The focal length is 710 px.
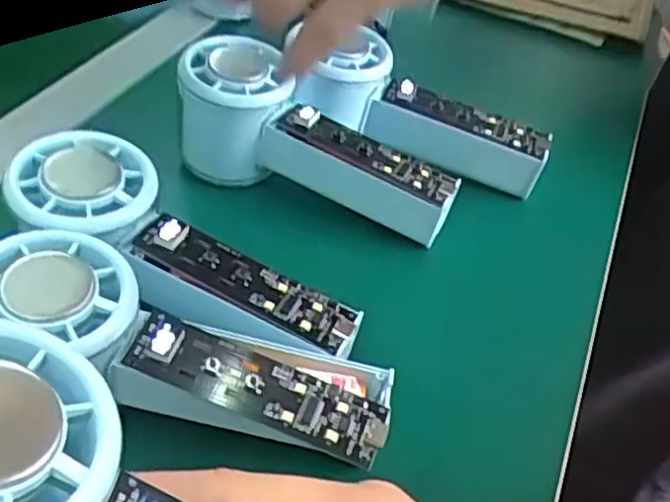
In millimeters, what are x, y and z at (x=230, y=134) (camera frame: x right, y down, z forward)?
(-53, -59, 359)

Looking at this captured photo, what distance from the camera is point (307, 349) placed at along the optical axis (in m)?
0.265

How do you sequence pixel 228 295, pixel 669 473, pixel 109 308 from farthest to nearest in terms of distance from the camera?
pixel 669 473
pixel 228 295
pixel 109 308

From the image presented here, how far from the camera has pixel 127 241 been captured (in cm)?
28.0

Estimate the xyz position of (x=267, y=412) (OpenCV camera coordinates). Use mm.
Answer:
(-23, 55, 242)

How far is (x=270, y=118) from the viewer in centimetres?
35.0

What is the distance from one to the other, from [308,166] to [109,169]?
0.105 meters

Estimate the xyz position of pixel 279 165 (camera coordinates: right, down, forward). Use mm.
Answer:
(-29, -44, 366)

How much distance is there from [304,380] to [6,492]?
0.387 ft

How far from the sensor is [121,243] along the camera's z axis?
0.279 metres

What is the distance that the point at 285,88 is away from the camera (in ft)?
1.153

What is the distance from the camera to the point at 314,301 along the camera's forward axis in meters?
0.281

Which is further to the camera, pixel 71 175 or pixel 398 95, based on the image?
pixel 398 95

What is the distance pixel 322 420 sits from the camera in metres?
0.243

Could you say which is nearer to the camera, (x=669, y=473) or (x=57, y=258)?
(x=57, y=258)

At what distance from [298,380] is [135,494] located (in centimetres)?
8.7

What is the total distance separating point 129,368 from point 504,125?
0.239 metres

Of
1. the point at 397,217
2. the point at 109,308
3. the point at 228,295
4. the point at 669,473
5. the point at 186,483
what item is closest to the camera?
the point at 186,483

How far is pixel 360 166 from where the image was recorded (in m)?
0.343

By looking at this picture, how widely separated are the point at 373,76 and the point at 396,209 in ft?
0.244

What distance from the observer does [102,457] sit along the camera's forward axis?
0.536 ft

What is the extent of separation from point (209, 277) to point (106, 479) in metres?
0.124

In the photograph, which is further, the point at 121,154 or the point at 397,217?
the point at 397,217
